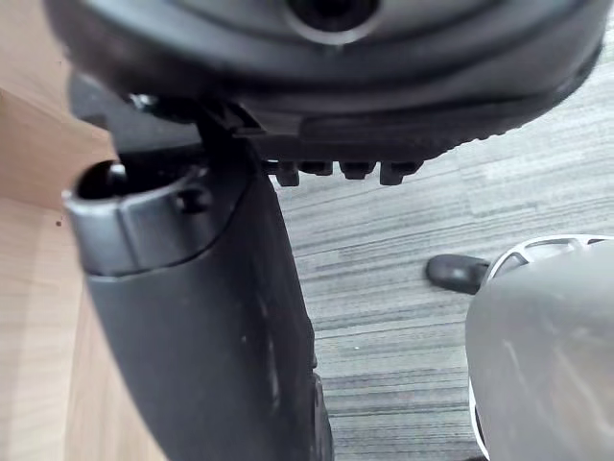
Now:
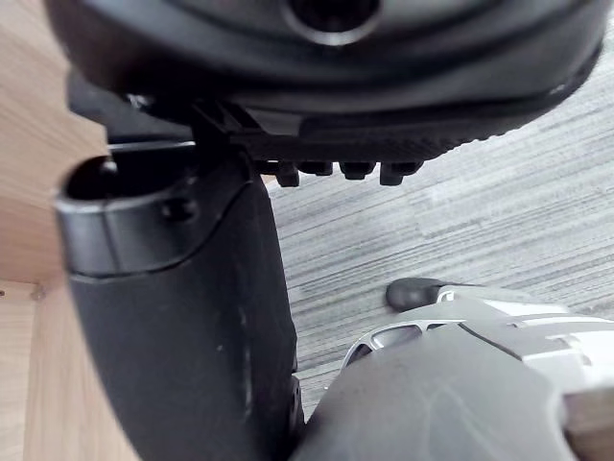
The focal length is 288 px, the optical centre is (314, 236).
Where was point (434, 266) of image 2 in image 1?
[480, 246]
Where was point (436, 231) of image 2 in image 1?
[488, 211]
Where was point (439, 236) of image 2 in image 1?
[490, 216]
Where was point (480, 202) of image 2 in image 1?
[540, 184]
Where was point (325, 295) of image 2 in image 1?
[363, 261]
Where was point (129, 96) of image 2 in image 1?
on the gripper
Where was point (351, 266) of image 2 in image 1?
[393, 236]
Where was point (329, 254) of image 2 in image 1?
[371, 222]
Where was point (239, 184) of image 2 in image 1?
on the gripper
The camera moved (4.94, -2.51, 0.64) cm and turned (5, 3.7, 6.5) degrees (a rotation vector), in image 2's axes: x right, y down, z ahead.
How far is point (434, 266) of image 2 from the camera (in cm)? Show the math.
In image 1: (480, 246)
Lens distortion: small
Without the rotation = (480, 246) rotated by (-5, -3.7, -6.5) degrees = (458, 253)
Disparity in x = 458 − 434 = 24 px
Pixels from centre = 458 − 314 = 144 px
Depth = (focal length × move right − pixels from centre × move ahead) / disparity = (288 × 4.94 − 144 × 0.64) / 24 = (1422.72 − 92.16) / 24 = 1330.56 / 24 = 55.4 cm
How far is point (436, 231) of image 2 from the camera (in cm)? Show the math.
In image 1: (488, 211)
Lens distortion: small
Without the rotation = (488, 211) rotated by (-5, -3.7, -6.5) degrees = (460, 219)
Disparity in x = 460 − 436 = 24 px
Pixels from centre = 460 − 314 = 146 px
Depth = (focal length × move right − pixels from centre × move ahead) / disparity = (288 × 4.94 − 146 × 0.64) / 24 = (1422.72 − 93.44) / 24 = 1329.28 / 24 = 55.4 cm
